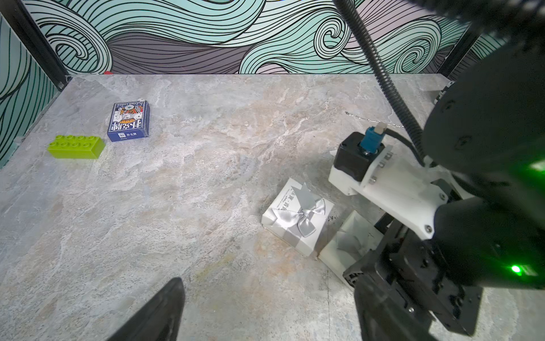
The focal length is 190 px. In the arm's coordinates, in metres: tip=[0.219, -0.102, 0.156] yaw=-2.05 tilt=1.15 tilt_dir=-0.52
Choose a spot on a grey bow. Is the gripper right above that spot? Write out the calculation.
Grey bow: at (313, 204)
Where the gripper would land: (255, 313)
Gap right in the image ≈ 0.069 m
Gap up in the image ≈ 0.109 m
Image right, in the arm's axes = (cos(yaw), sin(yaw)) = (cos(-2.05), sin(-2.05)) = (-0.461, -0.887)
Image up, in the arm's axes = (-sin(yaw), cos(yaw)) = (0.887, -0.461)
Move = gap right × image right + gap up × image up = 0.069 × (-0.461, -0.887) + 0.109 × (0.887, -0.461) = (0.065, -0.111) m
Target = tip + move = (0.219, -0.102) + (0.065, -0.111) = (0.284, -0.213) m
Length of the move = √(0.065² + (-0.111)²) = 0.129 m
Lined up (within 0.02 m)? 0.129 ≥ 0.02, so no
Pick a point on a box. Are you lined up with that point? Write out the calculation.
Box: at (129, 120)
Where the gripper would land: (255, 313)
Gap right in the image ≈ -0.246 m
Gap up in the image ≈ 0.276 m
Image right, in the arm's axes = (cos(yaw), sin(yaw)) = (cos(-2.05), sin(-2.05)) = (-0.461, -0.887)
Image up, in the arm's axes = (-sin(yaw), cos(yaw)) = (0.887, -0.461)
Move = gap right × image right + gap up × image up = -0.246 × (-0.461, -0.887) + 0.276 × (0.887, -0.461) = (0.358, 0.091) m
Target = tip + move = (0.219, -0.102) + (0.358, 0.091) = (0.577, -0.011) m
Length of the move = √(0.358² + 0.091²) = 0.369 m
Lined up (within 0.02 m)? 0.369 ≥ 0.02, so no
